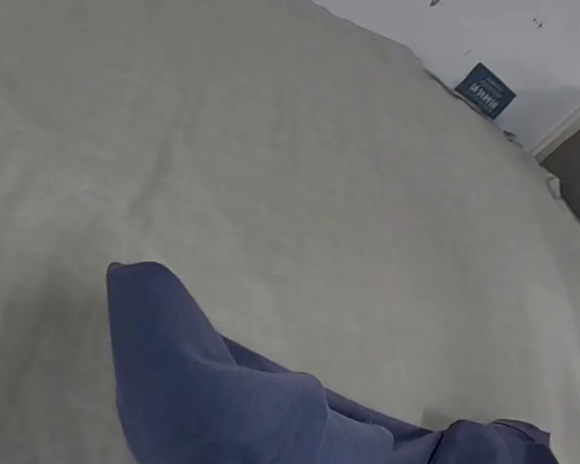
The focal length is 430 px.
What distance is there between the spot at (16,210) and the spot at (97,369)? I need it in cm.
Roughly 11.3 centimetres.
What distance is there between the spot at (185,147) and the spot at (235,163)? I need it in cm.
Roughly 4.5 centimetres.
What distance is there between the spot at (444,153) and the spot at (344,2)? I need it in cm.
Roughly 57.7 centimetres.
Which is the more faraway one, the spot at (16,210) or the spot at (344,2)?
The spot at (344,2).
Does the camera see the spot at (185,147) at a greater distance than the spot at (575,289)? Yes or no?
No.
